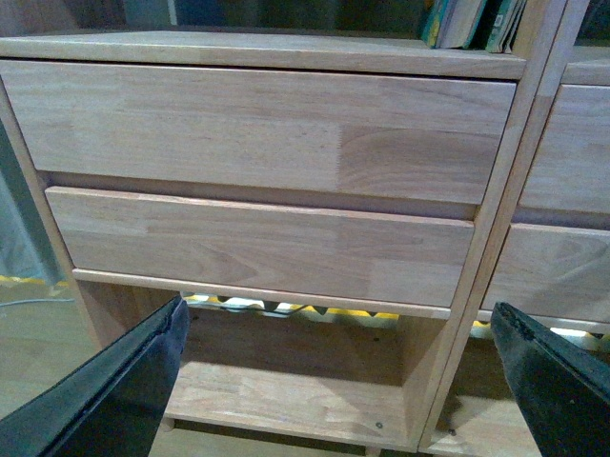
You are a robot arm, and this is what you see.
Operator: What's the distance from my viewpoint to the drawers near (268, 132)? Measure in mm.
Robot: Approximately 411 mm
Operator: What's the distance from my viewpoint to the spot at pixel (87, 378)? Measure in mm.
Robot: Approximately 69 mm
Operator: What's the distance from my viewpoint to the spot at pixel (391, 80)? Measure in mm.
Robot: Approximately 367 mm
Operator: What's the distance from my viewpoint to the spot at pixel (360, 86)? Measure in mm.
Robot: Approximately 374 mm
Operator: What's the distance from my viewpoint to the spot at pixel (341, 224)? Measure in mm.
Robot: Approximately 461 mm
